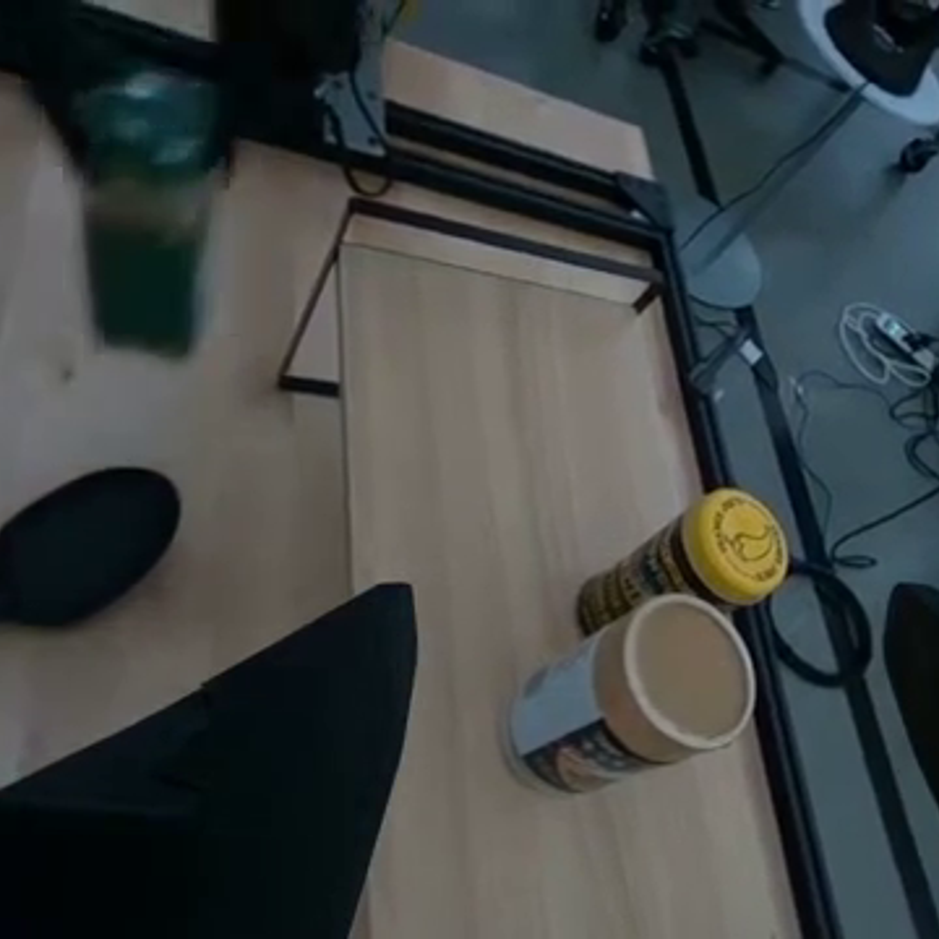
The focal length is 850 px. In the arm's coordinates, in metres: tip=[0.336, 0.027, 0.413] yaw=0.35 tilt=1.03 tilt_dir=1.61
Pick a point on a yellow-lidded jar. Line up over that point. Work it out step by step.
Yellow-lidded jar: at (715, 559)
Spot straight below the gripper: (208, 930)
Gap right in the picture ≈ 0.140 m
Gap up in the picture ≈ 0.122 m
Picture right, in the arm's axes = (cos(yaw), sin(yaw)) = (cos(0.35), sin(0.35)) = (0.939, 0.343)
Picture up, in the arm's axes = (-sin(yaw), cos(yaw)) = (-0.343, 0.939)
Move = gap right × picture right + gap up × picture up = 0.140 × (0.939, 0.343) + 0.122 × (-0.343, 0.939) = (0.090, 0.163) m
Goal = tip + move = (0.336, 0.027) + (0.090, 0.163) = (0.426, 0.190) m
Length of the move = √(0.090² + 0.163²) = 0.186 m
Lined up already (within 0.02 m)? 0.186 ≥ 0.02, so no
